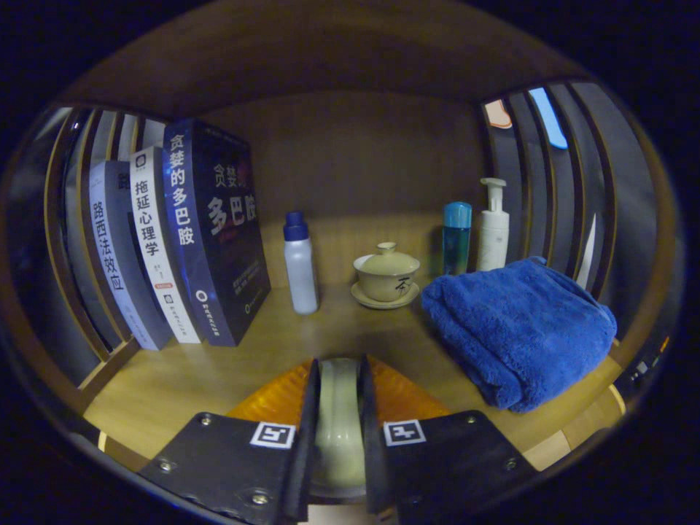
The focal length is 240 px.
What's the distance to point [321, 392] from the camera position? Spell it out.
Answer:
Eleven centimetres.
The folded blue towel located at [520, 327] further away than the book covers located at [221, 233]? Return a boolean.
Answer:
False
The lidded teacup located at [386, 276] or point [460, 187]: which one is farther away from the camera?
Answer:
Point [460, 187].
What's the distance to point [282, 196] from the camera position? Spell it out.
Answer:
Thirty-three centimetres.
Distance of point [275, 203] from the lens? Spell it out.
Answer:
Thirty-three centimetres.
